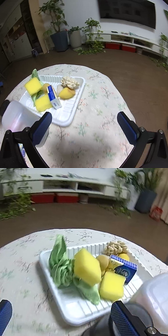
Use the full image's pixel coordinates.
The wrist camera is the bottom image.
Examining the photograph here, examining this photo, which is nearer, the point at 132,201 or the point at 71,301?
the point at 71,301

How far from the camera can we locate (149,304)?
0.537ft

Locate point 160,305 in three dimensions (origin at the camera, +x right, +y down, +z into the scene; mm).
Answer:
(114, 72, 162)

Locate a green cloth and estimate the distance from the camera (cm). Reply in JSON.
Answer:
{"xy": [60, 265], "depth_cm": 27.1}

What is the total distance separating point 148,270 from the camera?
41.2cm

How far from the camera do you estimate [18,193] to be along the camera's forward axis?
138.1 centimetres

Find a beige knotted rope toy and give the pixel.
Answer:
(115,248)

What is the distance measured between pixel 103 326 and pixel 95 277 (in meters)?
0.112

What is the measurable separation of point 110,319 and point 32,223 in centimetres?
138.5

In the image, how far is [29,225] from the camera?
1.300 metres

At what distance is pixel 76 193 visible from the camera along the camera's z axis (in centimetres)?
195.1

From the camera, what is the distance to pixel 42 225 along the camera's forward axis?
4.375 feet

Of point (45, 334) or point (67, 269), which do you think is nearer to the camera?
point (45, 334)

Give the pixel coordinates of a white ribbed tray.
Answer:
(77,318)

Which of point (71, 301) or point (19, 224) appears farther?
point (19, 224)

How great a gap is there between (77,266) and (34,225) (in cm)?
120.9

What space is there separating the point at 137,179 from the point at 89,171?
940mm

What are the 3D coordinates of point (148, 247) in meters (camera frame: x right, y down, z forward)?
(0.795, -0.065, 1.514)

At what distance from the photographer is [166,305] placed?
0.534ft

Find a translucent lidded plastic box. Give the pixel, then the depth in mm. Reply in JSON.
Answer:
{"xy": [164, 298], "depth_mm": 172}

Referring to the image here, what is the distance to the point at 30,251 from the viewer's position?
355 millimetres
